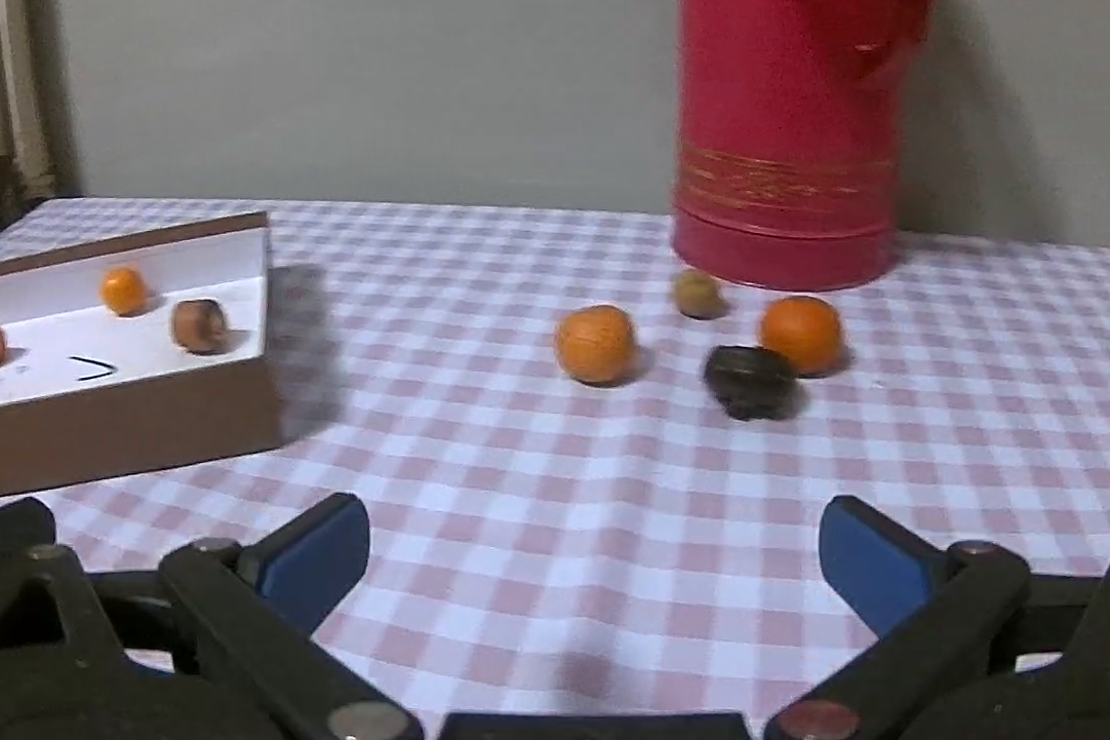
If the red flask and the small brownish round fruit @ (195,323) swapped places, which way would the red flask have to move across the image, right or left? Left.
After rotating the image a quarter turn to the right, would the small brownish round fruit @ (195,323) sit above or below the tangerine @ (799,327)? Above.
